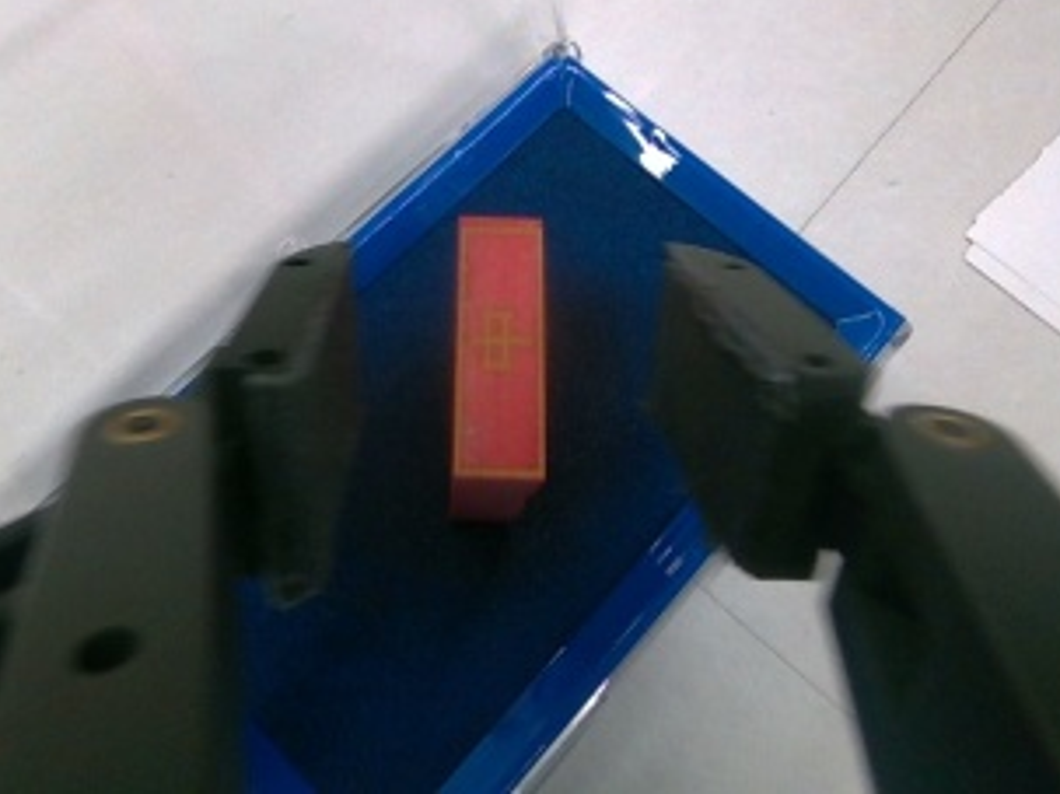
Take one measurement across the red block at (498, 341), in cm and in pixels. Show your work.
Physical size ~ 4.5 cm
Edges: (498, 218), (498, 519)
Size in pixels = 519 - 218 = 301 px
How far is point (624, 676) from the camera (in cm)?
13.1
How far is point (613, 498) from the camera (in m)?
0.125
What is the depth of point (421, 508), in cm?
12.5
